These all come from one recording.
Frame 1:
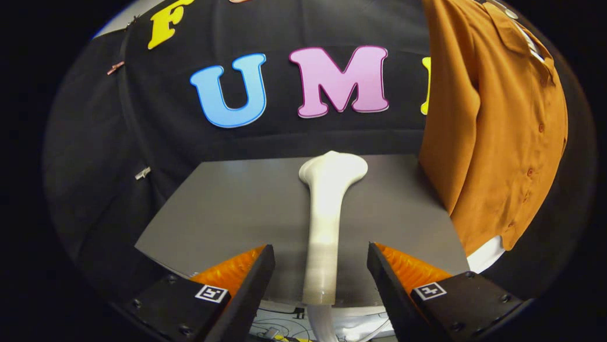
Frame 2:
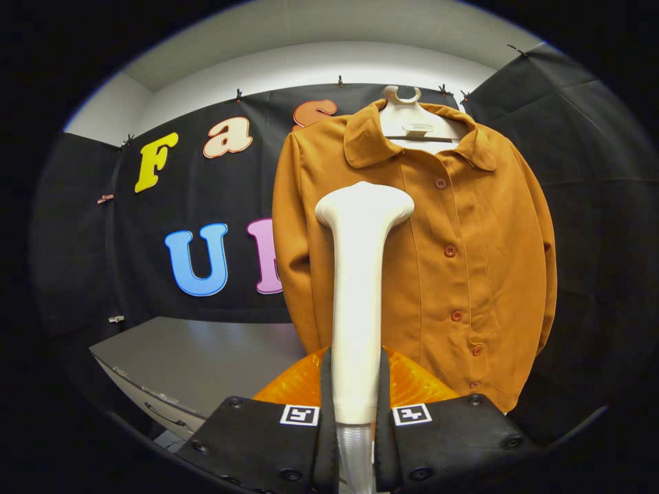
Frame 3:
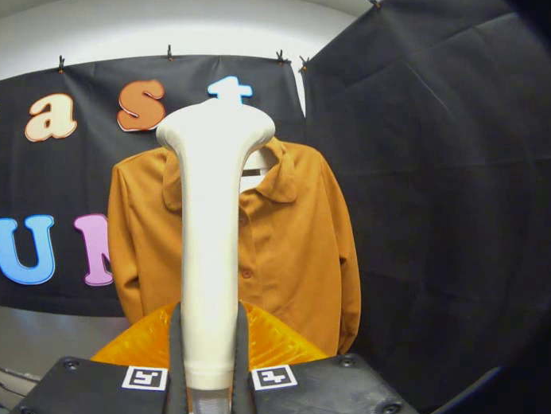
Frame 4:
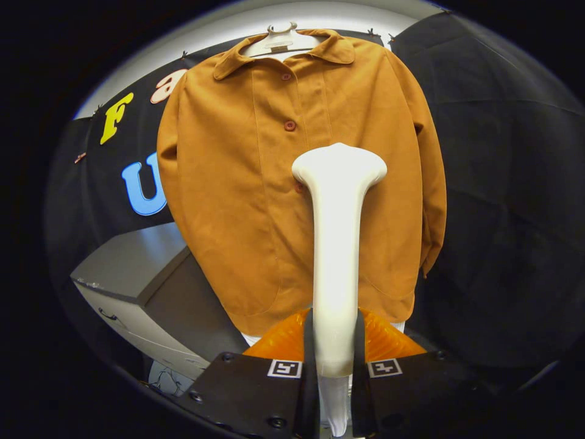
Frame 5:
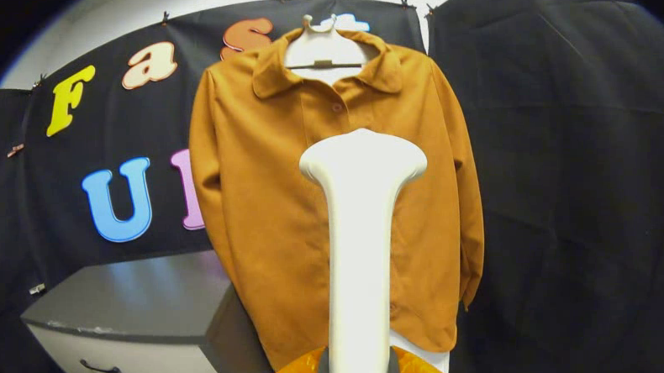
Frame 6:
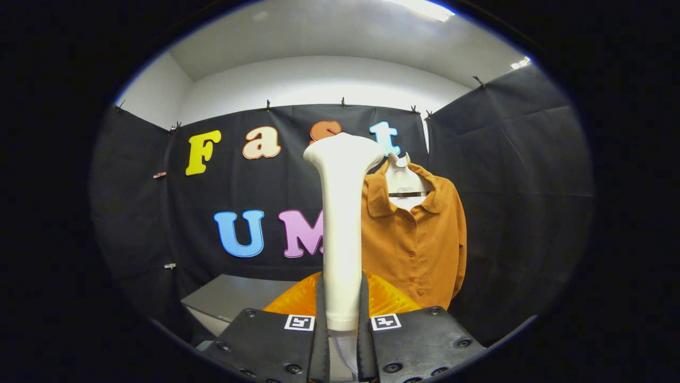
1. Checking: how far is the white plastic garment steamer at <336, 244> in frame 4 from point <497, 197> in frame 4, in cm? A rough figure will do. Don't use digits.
Fifty-eight centimetres.
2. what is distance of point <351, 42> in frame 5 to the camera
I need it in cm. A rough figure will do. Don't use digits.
Forty-three centimetres.
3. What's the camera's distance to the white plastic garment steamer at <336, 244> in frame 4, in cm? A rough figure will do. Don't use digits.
Thirteen centimetres.
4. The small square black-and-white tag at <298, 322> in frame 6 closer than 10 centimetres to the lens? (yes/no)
Yes.
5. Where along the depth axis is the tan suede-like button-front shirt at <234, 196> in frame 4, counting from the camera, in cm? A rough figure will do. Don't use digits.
Twenty-seven centimetres.
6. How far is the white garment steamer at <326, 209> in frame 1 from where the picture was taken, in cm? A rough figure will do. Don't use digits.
Twenty-four centimetres.
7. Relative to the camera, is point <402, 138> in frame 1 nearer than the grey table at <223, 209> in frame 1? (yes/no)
No.
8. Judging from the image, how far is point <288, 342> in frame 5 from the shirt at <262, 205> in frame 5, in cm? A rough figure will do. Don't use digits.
Twenty-five centimetres.
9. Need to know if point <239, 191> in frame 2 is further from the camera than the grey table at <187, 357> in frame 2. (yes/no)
Yes.
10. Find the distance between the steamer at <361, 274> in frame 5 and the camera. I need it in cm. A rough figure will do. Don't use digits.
Twelve centimetres.
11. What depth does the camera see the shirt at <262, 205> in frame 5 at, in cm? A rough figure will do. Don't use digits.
Thirty-nine centimetres.
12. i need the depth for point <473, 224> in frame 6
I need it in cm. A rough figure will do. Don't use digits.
Seventy-six centimetres.
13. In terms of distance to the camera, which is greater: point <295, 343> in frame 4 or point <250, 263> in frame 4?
Point <250, 263> in frame 4.
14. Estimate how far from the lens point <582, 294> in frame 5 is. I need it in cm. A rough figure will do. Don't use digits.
Forty-one centimetres.
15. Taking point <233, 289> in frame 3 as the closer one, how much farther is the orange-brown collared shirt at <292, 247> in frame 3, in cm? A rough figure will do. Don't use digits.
Thirty-two centimetres.
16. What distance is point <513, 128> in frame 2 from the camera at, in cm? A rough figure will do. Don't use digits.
Fifty-five centimetres.
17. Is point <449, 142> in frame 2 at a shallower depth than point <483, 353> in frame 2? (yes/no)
No.
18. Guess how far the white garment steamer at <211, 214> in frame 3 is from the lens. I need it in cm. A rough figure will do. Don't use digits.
Thirteen centimetres.
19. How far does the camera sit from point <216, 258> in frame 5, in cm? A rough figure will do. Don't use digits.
Forty-eight centimetres.
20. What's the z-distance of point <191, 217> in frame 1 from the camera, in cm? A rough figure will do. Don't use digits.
Twenty-nine centimetres.
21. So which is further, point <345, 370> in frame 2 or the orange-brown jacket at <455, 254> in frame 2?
The orange-brown jacket at <455, 254> in frame 2.
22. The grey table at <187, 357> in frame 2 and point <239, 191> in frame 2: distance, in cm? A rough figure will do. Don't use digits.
Seventy-one centimetres.
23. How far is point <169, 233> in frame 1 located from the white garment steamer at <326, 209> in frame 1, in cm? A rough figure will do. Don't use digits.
Twenty-eight centimetres.
